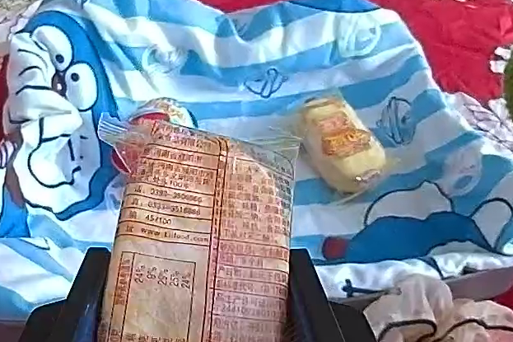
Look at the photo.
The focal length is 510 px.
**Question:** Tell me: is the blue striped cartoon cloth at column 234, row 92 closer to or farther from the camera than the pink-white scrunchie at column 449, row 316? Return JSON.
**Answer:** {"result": "farther"}

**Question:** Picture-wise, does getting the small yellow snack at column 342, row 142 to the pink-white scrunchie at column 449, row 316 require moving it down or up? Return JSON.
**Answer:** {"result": "down"}

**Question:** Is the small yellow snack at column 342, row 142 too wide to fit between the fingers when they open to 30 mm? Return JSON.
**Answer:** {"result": true}

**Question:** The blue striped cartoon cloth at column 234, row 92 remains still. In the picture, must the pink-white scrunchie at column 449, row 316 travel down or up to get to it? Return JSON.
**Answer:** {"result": "up"}

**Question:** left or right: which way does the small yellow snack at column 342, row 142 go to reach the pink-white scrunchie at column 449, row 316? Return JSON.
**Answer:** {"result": "right"}

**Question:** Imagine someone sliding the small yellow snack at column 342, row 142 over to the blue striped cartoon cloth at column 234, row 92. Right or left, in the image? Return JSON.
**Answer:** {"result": "left"}

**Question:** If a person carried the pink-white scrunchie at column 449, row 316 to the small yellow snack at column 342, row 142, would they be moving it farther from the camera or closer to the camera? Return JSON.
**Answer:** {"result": "farther"}

